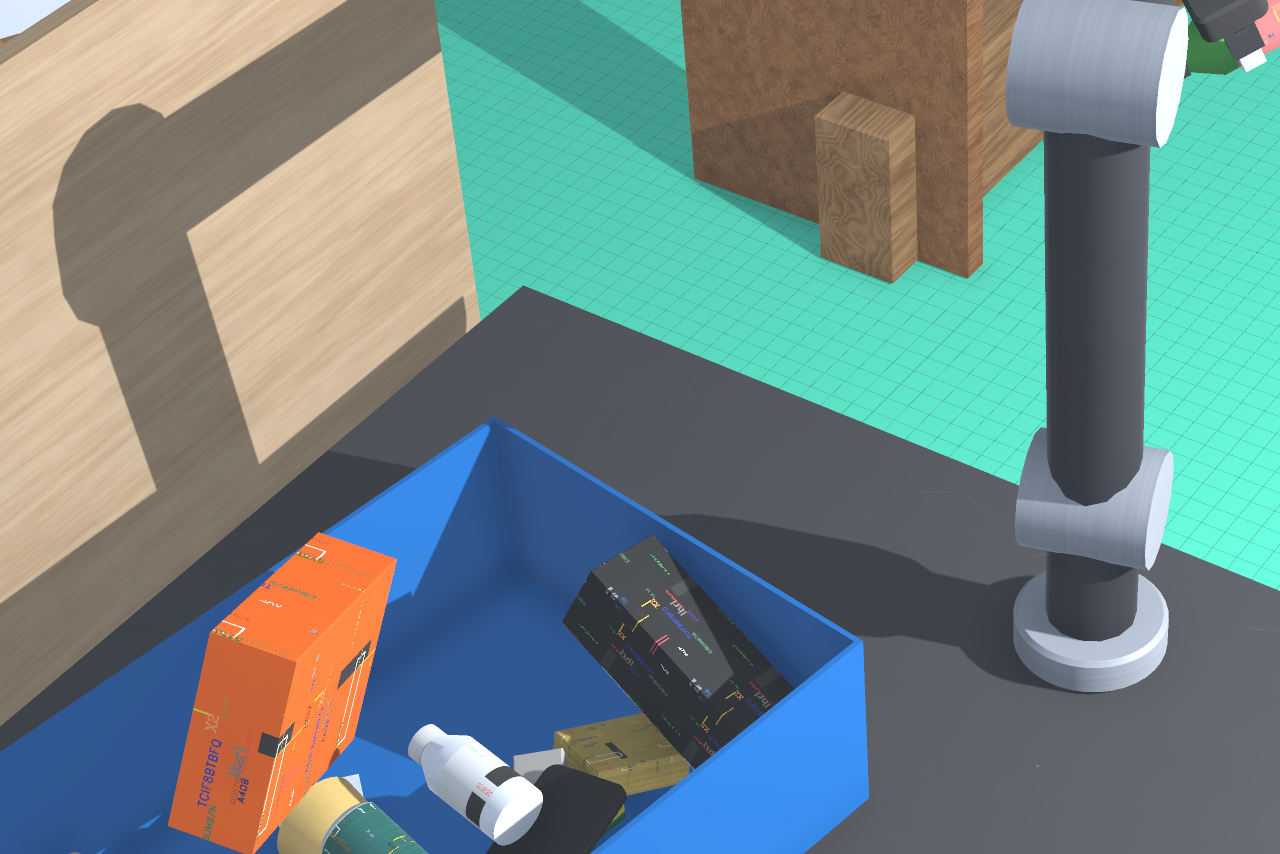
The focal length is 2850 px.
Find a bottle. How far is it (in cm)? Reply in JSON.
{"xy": [476, 783], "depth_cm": 206.5}
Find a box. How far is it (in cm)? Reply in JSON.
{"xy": [280, 692], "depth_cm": 196.1}
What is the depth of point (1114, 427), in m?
2.106
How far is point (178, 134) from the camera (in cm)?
237.1
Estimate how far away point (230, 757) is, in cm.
198.6
